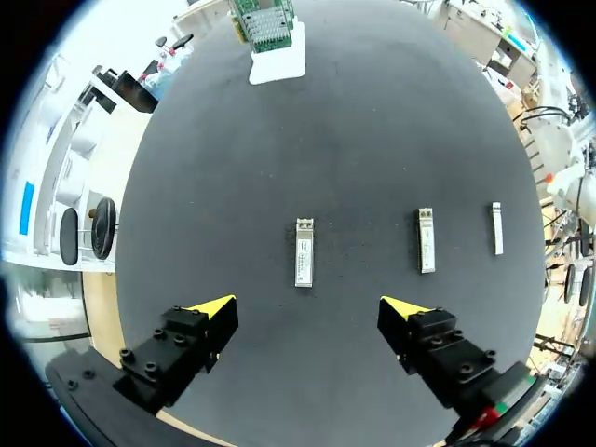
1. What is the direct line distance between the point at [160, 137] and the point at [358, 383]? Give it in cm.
40.9 centimeters
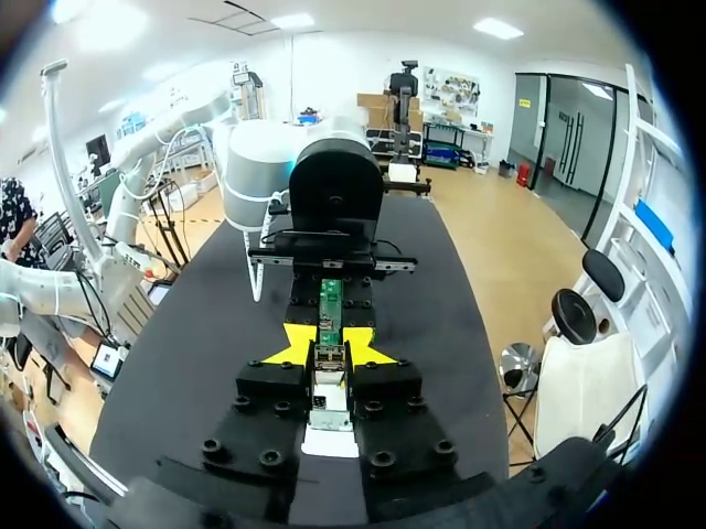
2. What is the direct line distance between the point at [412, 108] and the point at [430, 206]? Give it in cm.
282.5 centimeters
